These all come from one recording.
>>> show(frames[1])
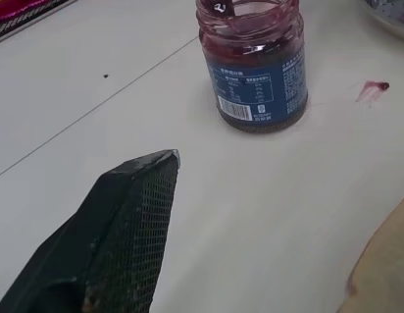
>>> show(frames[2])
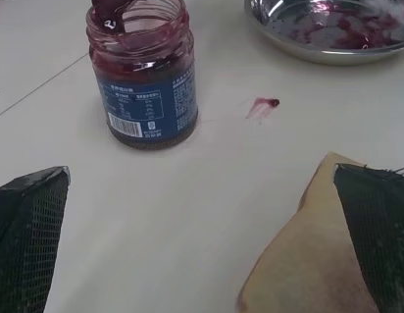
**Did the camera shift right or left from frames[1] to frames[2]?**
Right.

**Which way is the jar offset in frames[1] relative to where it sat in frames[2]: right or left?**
Right.

